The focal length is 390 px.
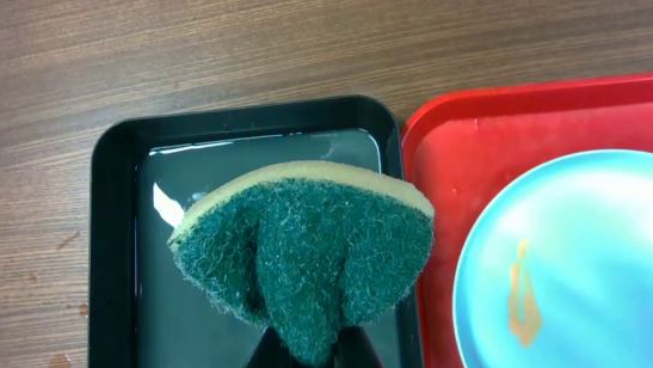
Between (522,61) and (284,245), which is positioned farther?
(522,61)

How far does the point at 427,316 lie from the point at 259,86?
0.191 metres

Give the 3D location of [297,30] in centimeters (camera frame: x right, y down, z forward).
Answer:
(-2.1, -11.1, 28.2)

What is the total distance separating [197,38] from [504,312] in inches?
11.10

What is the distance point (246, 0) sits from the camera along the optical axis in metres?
0.289

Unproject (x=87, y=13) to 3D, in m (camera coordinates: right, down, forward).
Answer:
(-0.189, -0.135, 0.300)

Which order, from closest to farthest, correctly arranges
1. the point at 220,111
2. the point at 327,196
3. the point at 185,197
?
1. the point at 327,196
2. the point at 220,111
3. the point at 185,197

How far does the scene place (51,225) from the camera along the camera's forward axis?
10.73 inches

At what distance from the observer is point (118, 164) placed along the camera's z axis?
251 mm

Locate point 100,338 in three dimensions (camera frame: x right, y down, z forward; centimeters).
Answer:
(-13.2, 9.0, 22.0)

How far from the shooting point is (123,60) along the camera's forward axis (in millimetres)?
290

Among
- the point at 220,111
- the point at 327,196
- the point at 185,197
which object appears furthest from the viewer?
the point at 185,197

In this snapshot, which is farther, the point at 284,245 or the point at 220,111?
the point at 220,111

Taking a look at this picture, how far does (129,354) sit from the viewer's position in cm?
24.0

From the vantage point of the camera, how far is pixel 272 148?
0.265 meters

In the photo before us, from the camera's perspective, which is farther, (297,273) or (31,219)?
(31,219)

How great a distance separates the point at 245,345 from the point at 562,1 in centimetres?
31.4

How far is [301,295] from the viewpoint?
0.076 m

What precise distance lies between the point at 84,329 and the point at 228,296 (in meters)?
0.243

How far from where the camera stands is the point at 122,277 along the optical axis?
24.2cm

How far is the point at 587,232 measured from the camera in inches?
9.46

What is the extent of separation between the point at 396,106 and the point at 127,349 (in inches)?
9.28

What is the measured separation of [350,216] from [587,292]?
228 mm
